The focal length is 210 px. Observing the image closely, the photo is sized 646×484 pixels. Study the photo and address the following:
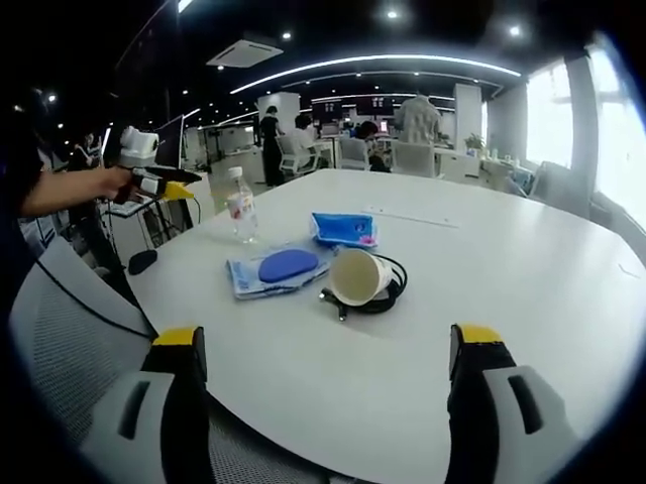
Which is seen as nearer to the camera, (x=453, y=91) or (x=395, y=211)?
(x=395, y=211)

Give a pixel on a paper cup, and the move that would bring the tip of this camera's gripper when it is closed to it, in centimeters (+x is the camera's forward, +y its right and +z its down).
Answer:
(355, 274), offset (13.5, 2.6, -0.9)

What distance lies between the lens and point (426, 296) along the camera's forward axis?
29.9 centimetres

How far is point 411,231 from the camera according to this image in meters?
0.495

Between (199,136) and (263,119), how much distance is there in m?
2.834

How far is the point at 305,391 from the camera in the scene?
183 mm

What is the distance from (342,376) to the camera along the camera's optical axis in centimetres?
19.9

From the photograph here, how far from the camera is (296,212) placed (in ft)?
2.115

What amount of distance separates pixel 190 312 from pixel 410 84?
636.6cm

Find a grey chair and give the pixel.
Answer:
(61, 333)

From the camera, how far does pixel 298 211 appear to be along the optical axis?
651mm

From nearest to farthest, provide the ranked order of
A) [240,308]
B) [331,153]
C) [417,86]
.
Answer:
[240,308] → [331,153] → [417,86]

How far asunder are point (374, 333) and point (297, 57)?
501.9 cm

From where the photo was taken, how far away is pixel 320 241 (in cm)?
41.6

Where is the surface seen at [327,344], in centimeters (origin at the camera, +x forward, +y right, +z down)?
(24.1, 0.1, 13.2)

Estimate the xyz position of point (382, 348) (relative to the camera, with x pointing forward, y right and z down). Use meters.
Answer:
(0.228, 0.068, 0.134)

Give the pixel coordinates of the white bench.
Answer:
[525, 292]

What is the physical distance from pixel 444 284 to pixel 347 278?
18.1 cm

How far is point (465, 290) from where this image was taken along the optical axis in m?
0.295

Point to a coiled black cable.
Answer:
(389, 292)

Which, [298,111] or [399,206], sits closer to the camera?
[399,206]
